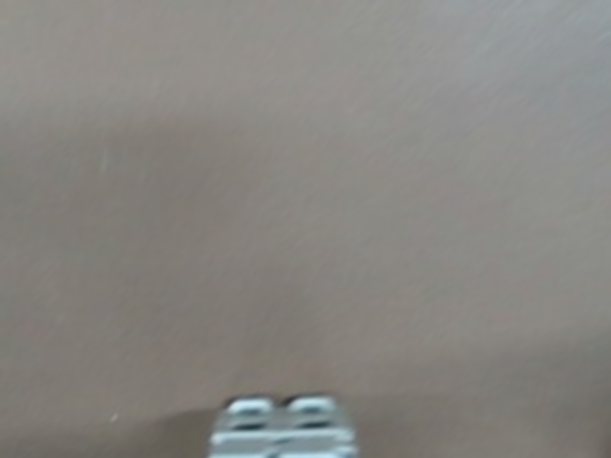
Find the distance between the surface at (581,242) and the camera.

25.7 centimetres.

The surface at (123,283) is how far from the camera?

25.5 centimetres.

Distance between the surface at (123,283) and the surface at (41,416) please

4.6 centimetres.

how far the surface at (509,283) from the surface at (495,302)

0.7 centimetres.

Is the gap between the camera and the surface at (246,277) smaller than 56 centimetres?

Yes.

